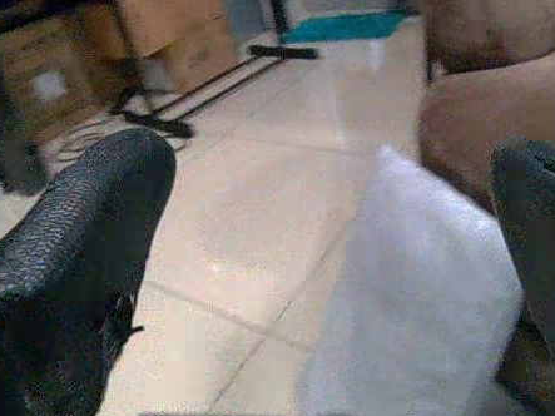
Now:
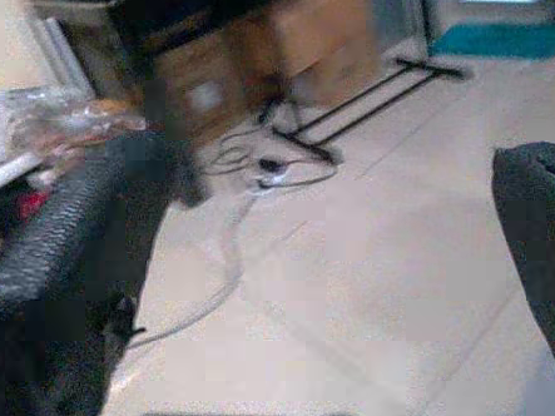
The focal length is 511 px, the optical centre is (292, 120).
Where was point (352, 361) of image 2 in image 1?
[195, 300]
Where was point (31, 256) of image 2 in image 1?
on the gripper
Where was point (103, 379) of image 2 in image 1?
on the gripper
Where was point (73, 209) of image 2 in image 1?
on the gripper
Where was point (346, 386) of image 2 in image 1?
[187, 325]
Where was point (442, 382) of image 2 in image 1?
[287, 302]
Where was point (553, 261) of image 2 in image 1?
on the gripper
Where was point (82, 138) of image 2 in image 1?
out of view
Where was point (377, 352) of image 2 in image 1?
[222, 288]
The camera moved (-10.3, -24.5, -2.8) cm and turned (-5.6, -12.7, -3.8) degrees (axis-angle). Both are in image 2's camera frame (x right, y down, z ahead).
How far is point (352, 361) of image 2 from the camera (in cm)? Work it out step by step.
Match in image 1: (195, 300)
Lens distortion: small
Corrected for the turn = (195, 300) rotated by (5.6, 12.7, 3.8) degrees = (301, 240)
Disparity in y = 240 - 361 = -121 px
Pixels from centre = 240 - 120 = 120 px
Depth = (focal length · move down - pixels from centre · move ahead) / disparity = (511 · (-24.5) - 120 · (-2.8)) / (-121) = (-12519.5 - (-336)) / (-121) = -12183.5 / (-121) = 100.7 cm
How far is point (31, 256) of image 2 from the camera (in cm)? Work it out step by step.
Match in image 1: it moves with the camera, so can't triangulate
Estimated depth ≈ 6.1 cm
